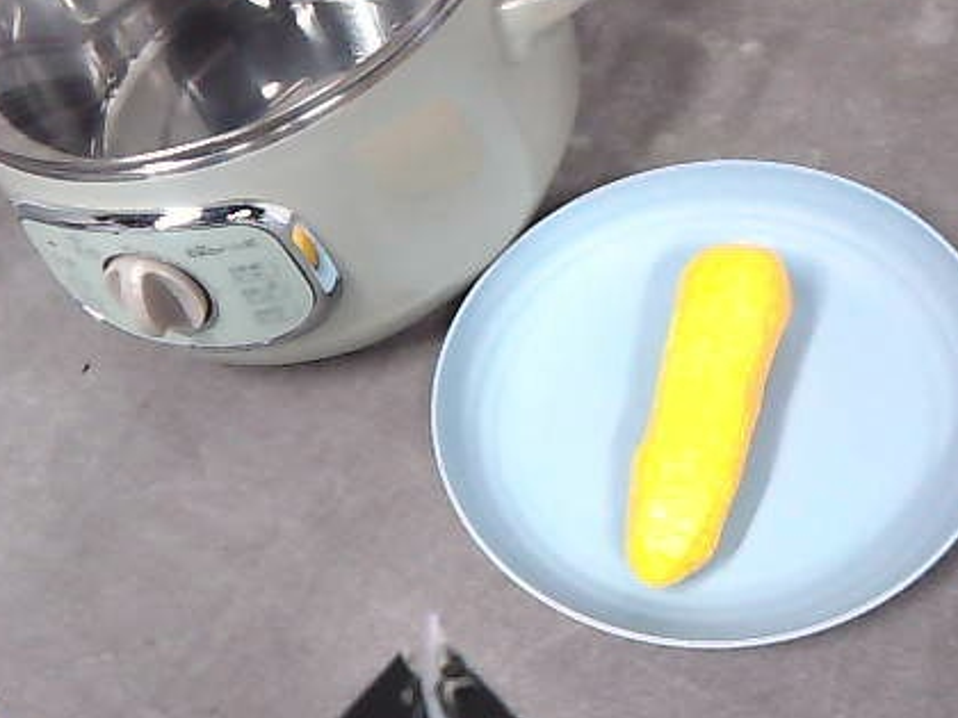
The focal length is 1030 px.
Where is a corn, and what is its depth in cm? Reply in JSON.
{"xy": [710, 413], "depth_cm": 35.1}
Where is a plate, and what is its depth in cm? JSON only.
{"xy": [913, 550], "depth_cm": 33.6}
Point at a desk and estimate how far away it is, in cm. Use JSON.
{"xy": [23, 527], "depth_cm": 45.2}
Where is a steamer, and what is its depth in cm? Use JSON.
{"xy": [366, 183], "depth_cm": 34.3}
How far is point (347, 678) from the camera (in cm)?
38.2
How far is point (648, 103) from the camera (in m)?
0.46
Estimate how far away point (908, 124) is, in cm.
42.0
